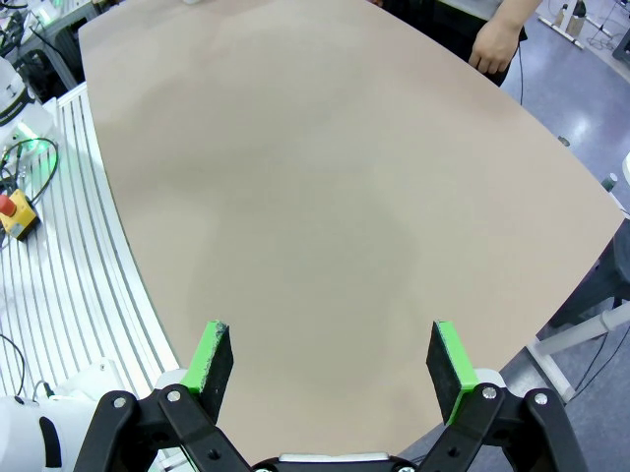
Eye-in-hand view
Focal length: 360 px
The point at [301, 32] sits 578 millimetres from the camera.
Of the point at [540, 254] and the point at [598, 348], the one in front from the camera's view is the point at [540, 254].
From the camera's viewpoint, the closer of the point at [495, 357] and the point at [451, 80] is the point at [495, 357].
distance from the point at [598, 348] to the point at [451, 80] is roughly 1306 millimetres
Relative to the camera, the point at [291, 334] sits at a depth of 345 millimetres.
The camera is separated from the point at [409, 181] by 419 millimetres.
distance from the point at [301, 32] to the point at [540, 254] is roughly 541 millimetres
